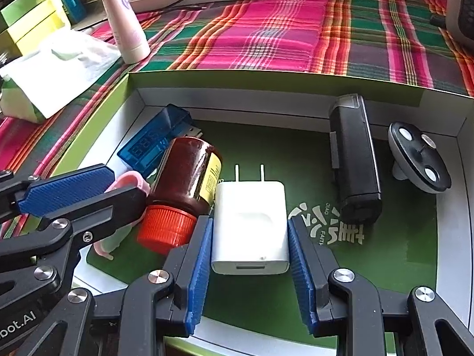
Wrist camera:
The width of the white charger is 3 centimetres.
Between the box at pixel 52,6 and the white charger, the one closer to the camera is the white charger.
